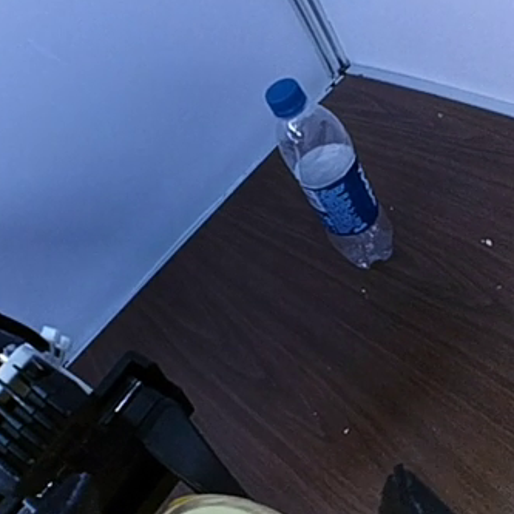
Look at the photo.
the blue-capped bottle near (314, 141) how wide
54 millimeters

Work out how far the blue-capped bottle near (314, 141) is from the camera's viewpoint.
431 millimeters

